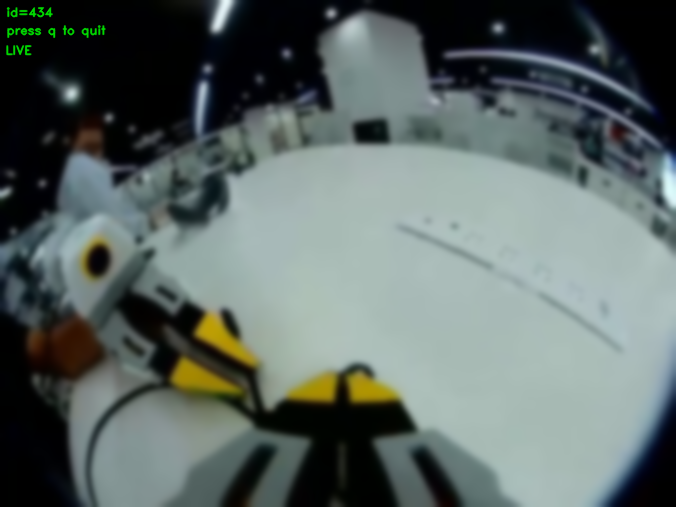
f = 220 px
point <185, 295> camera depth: 13.6 cm
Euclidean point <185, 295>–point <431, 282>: 19.8 cm
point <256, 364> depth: 12.8 cm
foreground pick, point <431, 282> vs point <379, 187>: point <431, 282>
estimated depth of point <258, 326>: 17.3 cm
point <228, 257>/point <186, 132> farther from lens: point <186, 132>
